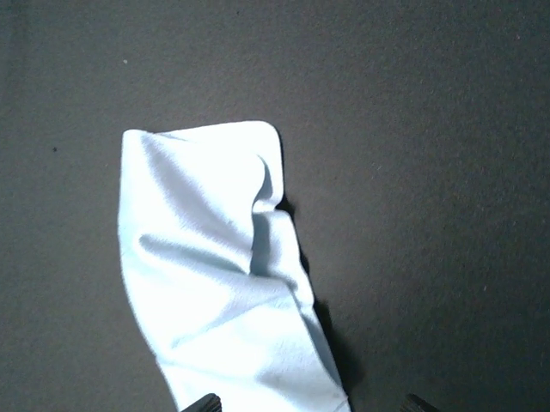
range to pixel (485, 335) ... 11.1 centimeters.
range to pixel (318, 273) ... 13.1 centimeters.
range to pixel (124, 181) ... 14.5 centimeters.
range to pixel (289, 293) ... 12.8 centimeters.
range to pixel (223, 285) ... 12.6 centimeters.
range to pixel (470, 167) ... 11.5 centimeters.
